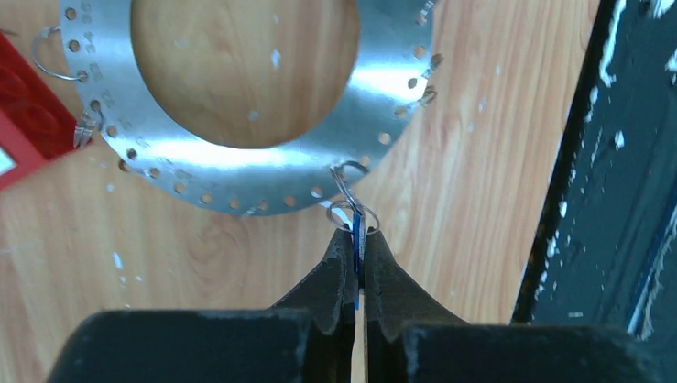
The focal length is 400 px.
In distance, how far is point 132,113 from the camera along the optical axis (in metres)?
0.16

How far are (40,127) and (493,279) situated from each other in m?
0.22

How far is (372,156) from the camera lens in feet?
0.55

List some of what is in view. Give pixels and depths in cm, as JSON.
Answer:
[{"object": "black base rail", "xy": [665, 148], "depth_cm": 18.7}, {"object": "thin blue key", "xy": [357, 240], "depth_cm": 12.8}]

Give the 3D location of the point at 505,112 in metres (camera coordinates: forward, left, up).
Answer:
(0.180, -0.078, 0.037)

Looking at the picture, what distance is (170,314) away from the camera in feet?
0.12

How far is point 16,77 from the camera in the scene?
158 millimetres

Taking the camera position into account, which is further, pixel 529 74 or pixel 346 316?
pixel 529 74

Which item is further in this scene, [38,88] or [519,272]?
[519,272]

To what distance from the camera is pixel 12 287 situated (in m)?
0.20

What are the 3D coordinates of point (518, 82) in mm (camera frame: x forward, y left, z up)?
(175, -82, 50)

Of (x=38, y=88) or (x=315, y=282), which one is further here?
(x=38, y=88)

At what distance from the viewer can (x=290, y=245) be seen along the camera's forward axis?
7.91 inches

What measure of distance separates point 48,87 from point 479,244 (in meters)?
0.21

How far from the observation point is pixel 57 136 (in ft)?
0.53

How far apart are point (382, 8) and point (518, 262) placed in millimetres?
148

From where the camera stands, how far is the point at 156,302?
21.1 cm

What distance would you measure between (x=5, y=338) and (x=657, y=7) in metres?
0.35
